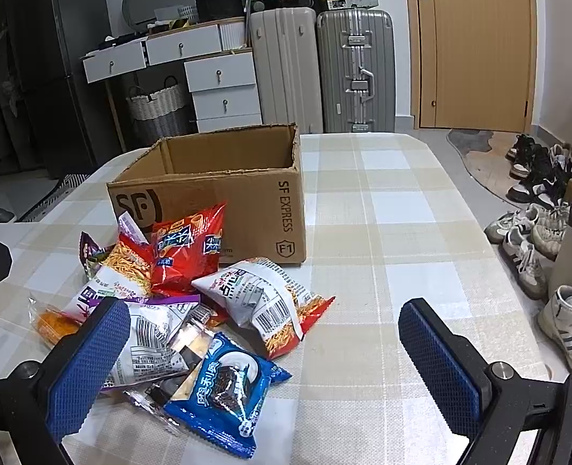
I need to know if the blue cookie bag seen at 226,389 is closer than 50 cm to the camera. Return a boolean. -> true
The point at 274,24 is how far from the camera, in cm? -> 140.5 cm from the camera.
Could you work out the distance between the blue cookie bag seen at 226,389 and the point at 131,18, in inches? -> About 98.2 in apart.
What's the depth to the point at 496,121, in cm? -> Close to 222.0 cm.
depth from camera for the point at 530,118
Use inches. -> Somewhere near 83.0 in.
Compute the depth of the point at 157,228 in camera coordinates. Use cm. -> It's about 32.9 cm away.
